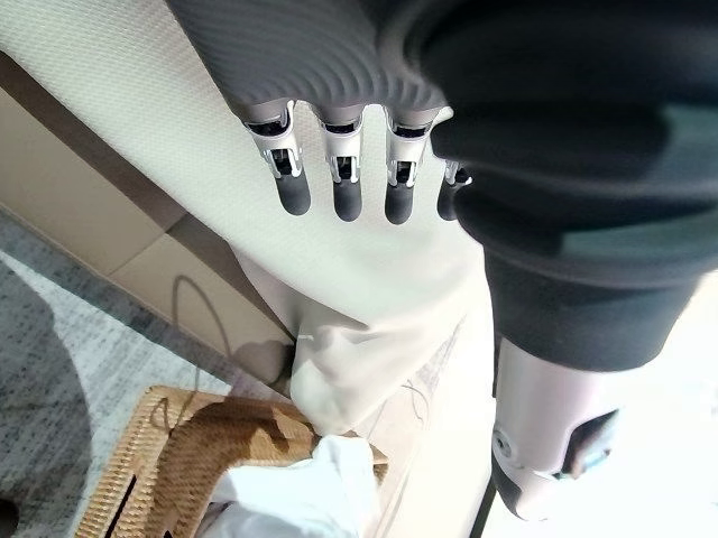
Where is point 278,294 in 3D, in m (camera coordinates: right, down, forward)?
(-0.082, 0.005, 0.330)

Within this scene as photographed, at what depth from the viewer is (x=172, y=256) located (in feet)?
0.933

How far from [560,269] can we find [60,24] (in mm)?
238

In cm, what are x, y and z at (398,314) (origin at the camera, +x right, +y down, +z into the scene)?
(2.9, 2.2, 30.2)

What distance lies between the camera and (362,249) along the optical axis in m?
0.259

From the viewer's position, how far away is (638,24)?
41 mm

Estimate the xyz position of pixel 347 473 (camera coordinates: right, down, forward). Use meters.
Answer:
(-0.026, 0.264, 0.499)

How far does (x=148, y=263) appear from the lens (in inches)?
11.08

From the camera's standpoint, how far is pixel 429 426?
121.3cm

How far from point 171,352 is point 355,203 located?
476 millimetres

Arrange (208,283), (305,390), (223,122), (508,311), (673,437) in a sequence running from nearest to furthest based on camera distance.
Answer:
1. (508,311)
2. (223,122)
3. (208,283)
4. (305,390)
5. (673,437)

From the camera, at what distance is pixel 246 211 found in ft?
0.768

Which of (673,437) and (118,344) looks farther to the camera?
(673,437)

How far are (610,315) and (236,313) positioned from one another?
319 mm

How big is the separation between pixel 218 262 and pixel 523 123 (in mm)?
290

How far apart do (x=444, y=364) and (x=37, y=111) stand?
118.5cm

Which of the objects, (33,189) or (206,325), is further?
(206,325)

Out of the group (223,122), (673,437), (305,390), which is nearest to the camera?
(223,122)

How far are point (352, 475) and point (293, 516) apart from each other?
0.308 ft

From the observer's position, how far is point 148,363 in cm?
49.5

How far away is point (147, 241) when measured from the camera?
10.68 inches

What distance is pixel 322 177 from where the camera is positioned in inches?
8.72
